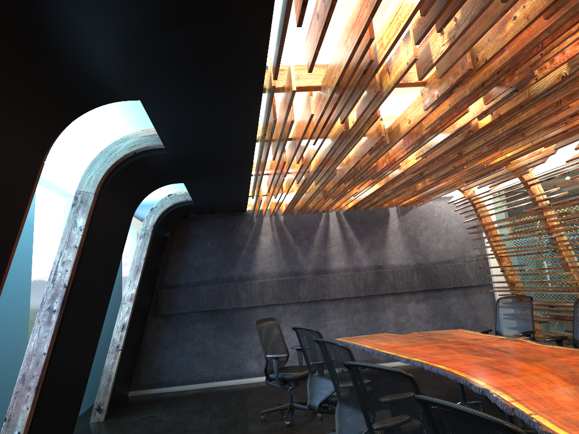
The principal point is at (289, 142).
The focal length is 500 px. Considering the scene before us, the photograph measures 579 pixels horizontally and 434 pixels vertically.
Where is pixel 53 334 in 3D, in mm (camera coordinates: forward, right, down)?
(4334, -2058, 1676)

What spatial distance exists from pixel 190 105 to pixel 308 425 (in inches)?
174

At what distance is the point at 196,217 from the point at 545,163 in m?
6.30

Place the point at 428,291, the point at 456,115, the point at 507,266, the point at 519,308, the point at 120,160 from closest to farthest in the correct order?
the point at 456,115
the point at 120,160
the point at 519,308
the point at 507,266
the point at 428,291

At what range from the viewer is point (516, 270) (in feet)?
24.7

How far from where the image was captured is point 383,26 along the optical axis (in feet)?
9.36

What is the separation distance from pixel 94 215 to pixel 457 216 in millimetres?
7600

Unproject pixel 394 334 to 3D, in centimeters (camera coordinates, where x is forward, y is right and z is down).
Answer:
(717, 153, 278)

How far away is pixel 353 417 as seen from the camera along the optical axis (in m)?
3.86

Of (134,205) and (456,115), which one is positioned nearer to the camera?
(456,115)

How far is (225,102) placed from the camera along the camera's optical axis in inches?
147

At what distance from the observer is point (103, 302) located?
5690 mm

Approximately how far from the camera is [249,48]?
9.56 feet

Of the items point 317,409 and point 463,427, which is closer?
point 463,427

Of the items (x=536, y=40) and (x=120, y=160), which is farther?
(x=120, y=160)

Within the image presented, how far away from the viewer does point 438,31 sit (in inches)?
104

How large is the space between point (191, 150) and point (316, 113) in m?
1.56

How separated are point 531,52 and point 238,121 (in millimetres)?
2255

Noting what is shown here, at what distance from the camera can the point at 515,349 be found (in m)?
5.14

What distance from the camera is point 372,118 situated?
411 cm

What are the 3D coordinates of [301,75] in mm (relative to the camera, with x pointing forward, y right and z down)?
(3727, 87, -505)

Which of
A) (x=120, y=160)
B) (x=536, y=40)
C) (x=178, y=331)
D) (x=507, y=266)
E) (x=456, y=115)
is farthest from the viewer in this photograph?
(x=178, y=331)

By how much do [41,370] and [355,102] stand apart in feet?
11.4
